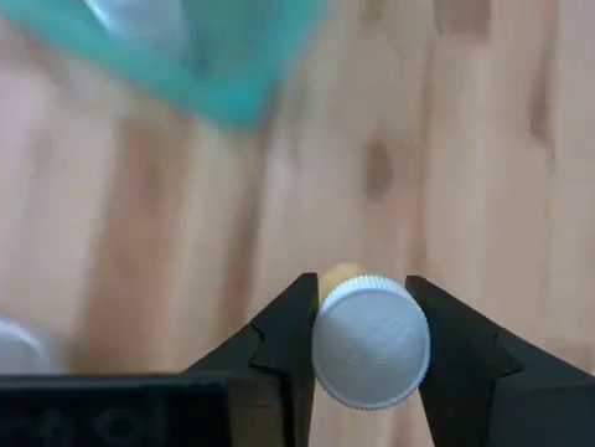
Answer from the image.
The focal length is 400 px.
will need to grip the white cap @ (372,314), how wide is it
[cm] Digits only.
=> 2.5
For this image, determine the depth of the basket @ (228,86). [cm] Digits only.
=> 26.3
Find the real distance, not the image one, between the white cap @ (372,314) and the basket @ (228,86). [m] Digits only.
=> 0.225
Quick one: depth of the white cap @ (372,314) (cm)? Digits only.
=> 8.3
